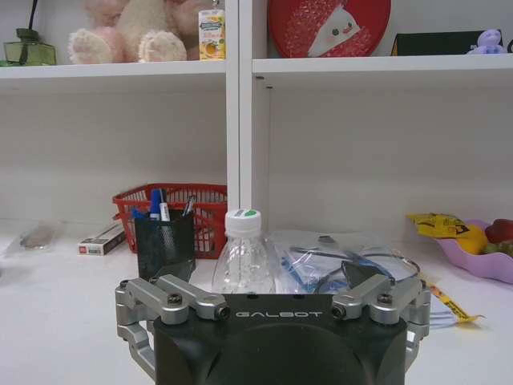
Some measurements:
Query: Okay, and how long is the yellow snack packet at x=431, y=224?
(A) 4 centimeters
(B) 9 centimeters
Result: (B)
Query: How much distance separates the camera from the red plastic basket at x=211, y=208?
(A) 56 centimeters
(B) 140 centimeters
(C) 35 centimeters
(D) 88 centimeters
Result: (A)
Query: How far does the camera sit from the pink fruit bowl?
(A) 50 centimeters
(B) 30 centimeters
(C) 82 centimeters
Result: (A)
Query: Report the depth value at the yellow snack packet at x=431, y=224.
(A) 180 centimeters
(B) 34 centimeters
(C) 59 centimeters
(D) 103 centimeters
Result: (C)
